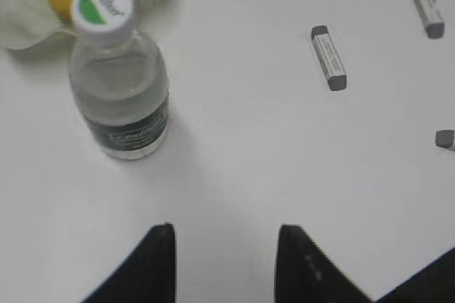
<question>Where would you grab the grey-ended white eraser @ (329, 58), its right or left side, to pull it out toward the nearest side edge of the image?</question>
<answer>Right.</answer>
<question>With the photo rotated by two full turns, is the bottle @ (118, 77) to the left or right of the grey-ended white eraser?</question>
<answer>Left.</answer>
<question>First claim: the bottle @ (118, 77) is nearer the camera than the grey-ended white eraser. Second claim: the grey-ended white eraser is nearer the camera than the bottle @ (118, 77). Which is true, the first claim or the second claim?</question>
<answer>The first claim.</answer>
